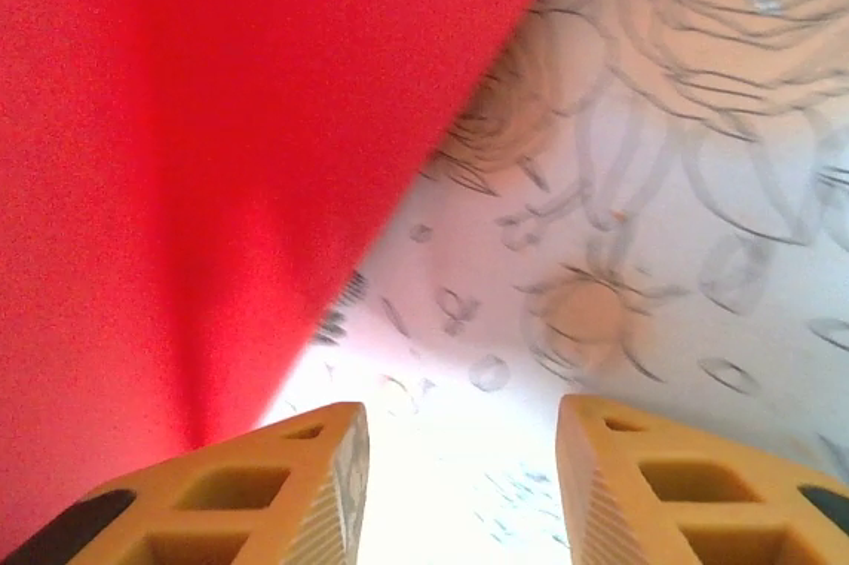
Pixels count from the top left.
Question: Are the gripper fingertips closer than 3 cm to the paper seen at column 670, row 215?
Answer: Nope

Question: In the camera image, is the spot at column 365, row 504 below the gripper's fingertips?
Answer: Yep

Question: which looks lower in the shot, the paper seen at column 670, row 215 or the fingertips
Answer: The fingertips

